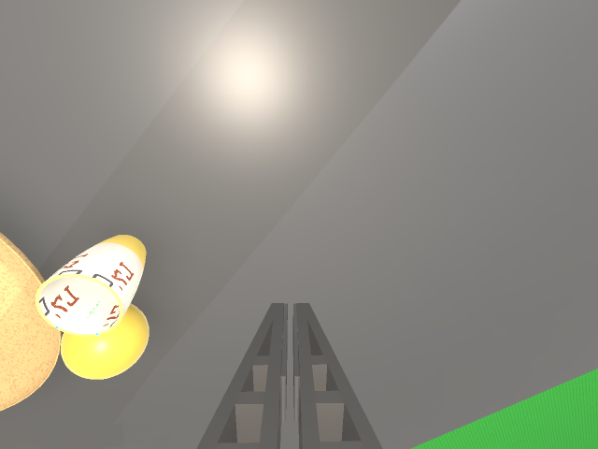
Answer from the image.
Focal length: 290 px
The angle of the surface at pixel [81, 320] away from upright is 2°.
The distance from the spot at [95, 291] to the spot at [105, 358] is 1.8 inches.
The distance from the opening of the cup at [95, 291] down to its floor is 2.4 inches.
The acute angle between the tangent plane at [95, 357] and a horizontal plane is 21°.
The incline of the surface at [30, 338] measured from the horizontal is 17°.
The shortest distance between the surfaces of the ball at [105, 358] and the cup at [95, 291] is 0.5 inches.
